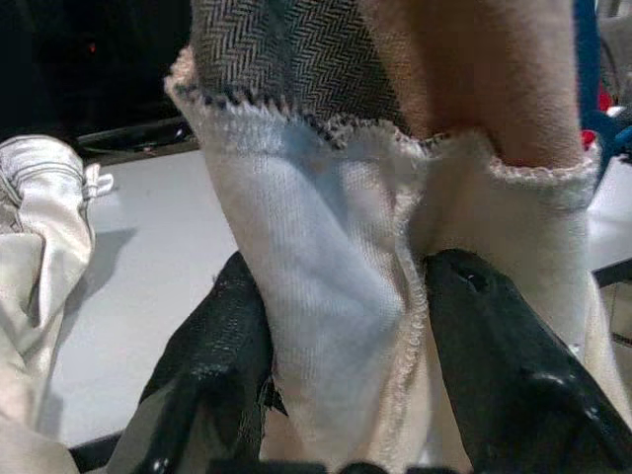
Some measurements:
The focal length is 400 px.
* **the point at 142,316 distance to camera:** 27.4 cm
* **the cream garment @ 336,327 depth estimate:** 7.7 cm
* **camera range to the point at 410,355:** 9.4 cm
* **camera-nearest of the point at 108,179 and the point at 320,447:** The point at 320,447
